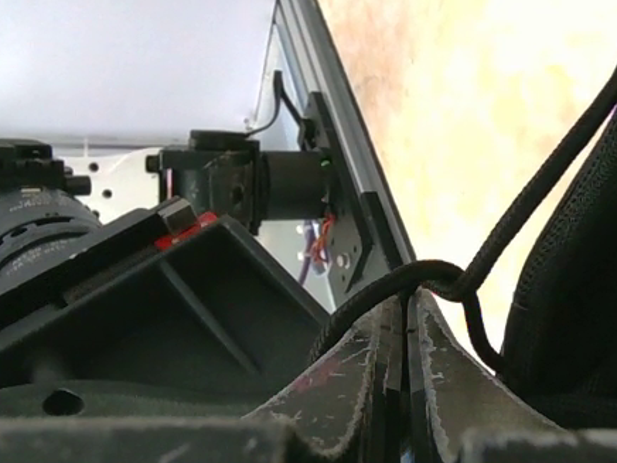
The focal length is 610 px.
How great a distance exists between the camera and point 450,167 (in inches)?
14.38

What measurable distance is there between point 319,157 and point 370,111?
0.08 metres

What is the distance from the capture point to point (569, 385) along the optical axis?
0.13 m

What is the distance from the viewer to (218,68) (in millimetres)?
820

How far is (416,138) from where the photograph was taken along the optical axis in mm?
408

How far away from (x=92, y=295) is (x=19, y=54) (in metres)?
0.68

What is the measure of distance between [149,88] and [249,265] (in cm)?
70.0

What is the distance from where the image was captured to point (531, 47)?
0.28m

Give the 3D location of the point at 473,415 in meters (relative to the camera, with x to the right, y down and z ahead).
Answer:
(0.020, 0.023, 0.074)

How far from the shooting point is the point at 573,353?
12.7cm

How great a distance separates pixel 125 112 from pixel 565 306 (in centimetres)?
79.6

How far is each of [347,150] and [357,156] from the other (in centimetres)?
1.4

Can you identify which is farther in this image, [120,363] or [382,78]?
[382,78]

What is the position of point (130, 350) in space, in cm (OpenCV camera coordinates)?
(-4.5, 3.1, 17.1)

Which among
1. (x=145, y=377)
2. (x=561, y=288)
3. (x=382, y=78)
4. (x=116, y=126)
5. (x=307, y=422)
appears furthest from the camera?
(x=116, y=126)

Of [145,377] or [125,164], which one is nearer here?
[145,377]

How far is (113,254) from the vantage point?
191 millimetres

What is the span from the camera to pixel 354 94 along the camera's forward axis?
52.2 centimetres

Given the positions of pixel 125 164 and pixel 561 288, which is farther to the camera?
pixel 125 164

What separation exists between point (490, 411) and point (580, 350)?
64 mm

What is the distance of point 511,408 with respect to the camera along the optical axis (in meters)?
0.08

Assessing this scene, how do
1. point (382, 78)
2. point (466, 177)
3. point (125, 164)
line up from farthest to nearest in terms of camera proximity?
point (125, 164)
point (382, 78)
point (466, 177)

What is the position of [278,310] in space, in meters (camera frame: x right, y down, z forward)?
(-0.007, 0.021, 0.165)
